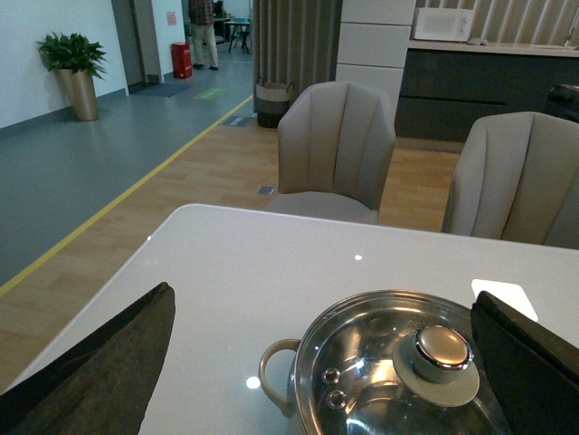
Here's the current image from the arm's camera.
> delta depth point (300, 140) vs point (541, 282)? Use a full sentence.
Compared with point (541, 282), point (300, 140) is farther from the lens by 84.0 centimetres.
> delta depth point (518, 122) vs point (251, 223)? Use a full sentence.
Compared with point (251, 223), point (518, 122) is farther from the lens by 28.3 centimetres.
> delta depth point (290, 166) vs point (299, 361)? Use a full sentence.
Compared with point (299, 361), point (290, 166) is farther from the lens by 119.8 centimetres.
> Find the real distance, not the image one, between point (299, 361) and point (391, 126). Use a full sentence.
As the crow flies, point (299, 361) to point (391, 126) is 116.4 centimetres.
